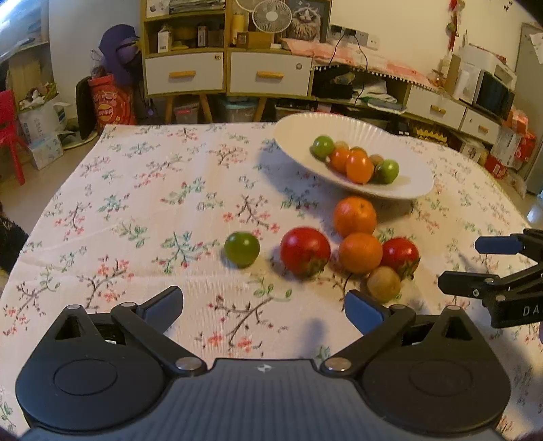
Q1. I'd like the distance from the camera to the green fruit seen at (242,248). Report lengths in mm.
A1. 193 mm

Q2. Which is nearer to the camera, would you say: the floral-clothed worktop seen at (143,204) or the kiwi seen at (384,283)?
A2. The kiwi

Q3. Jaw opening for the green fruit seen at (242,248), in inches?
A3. 1.1 in

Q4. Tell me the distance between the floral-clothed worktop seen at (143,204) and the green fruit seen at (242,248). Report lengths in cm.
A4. 12.9 cm

